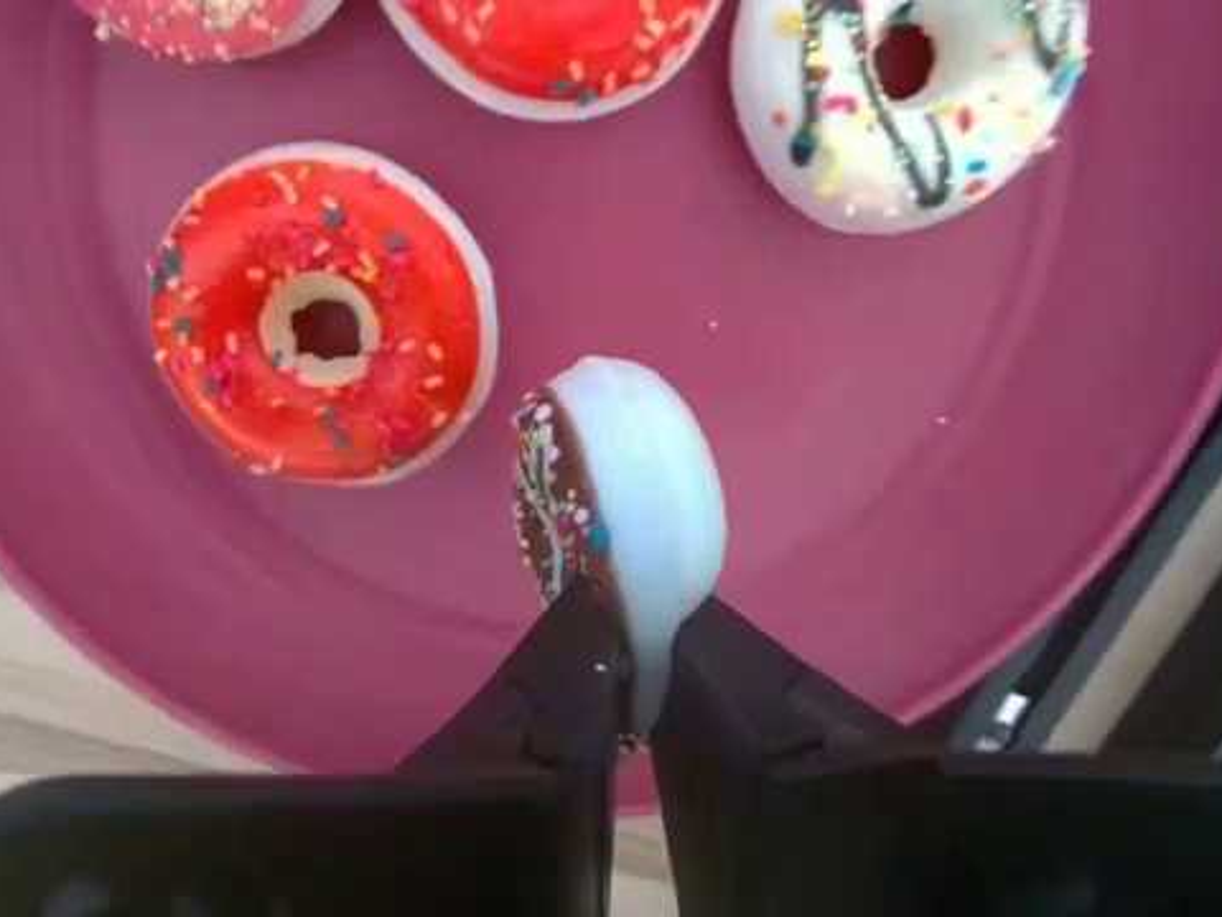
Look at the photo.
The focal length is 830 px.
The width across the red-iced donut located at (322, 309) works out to 0.047 m.
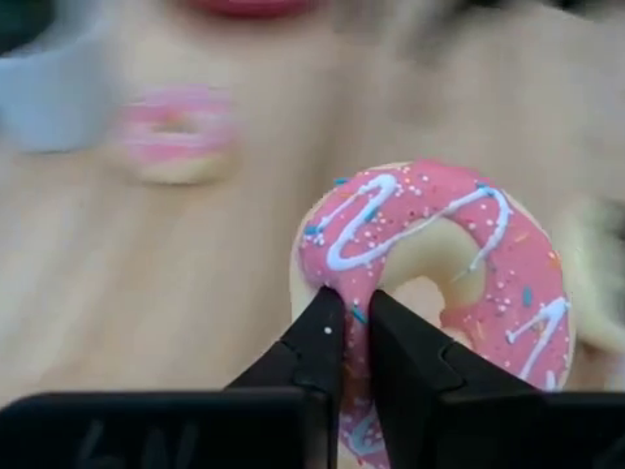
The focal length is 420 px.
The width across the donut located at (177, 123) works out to 0.072 m.
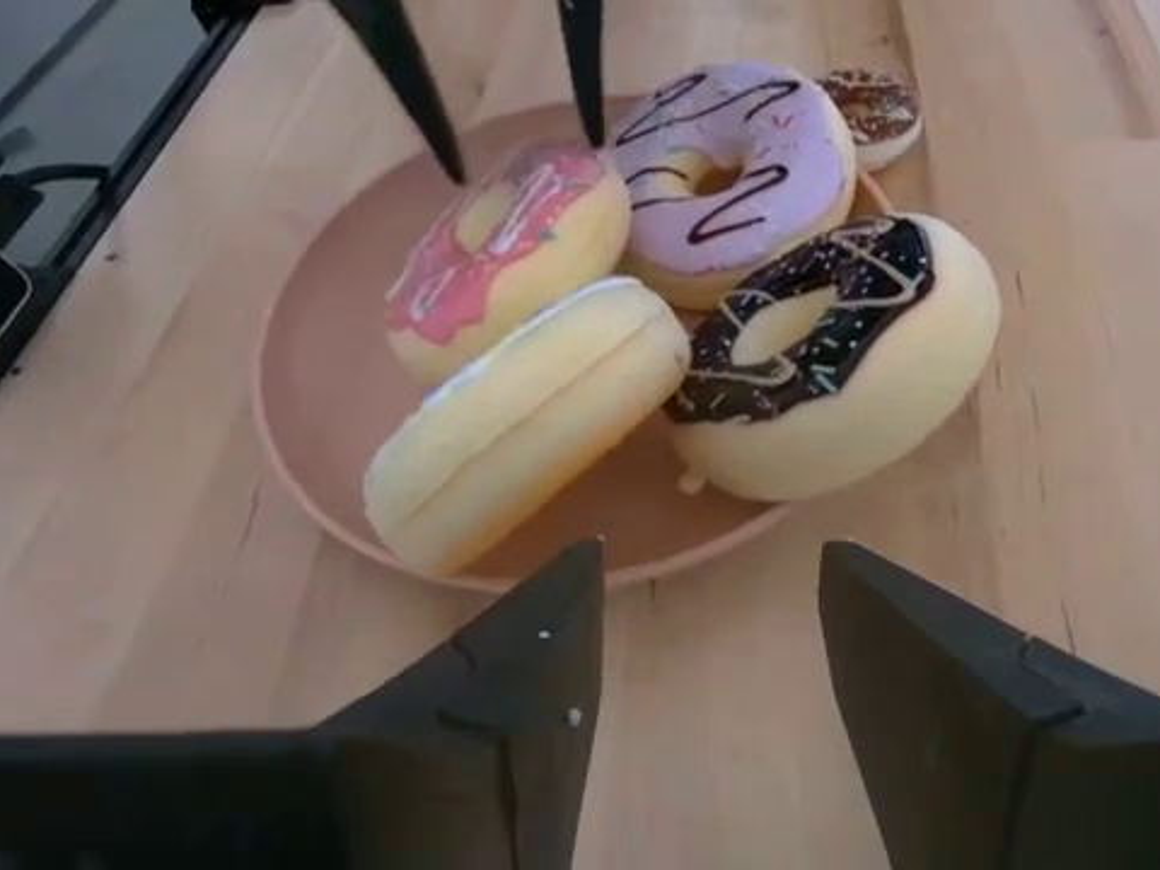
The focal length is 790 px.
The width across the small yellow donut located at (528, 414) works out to 0.029 m.
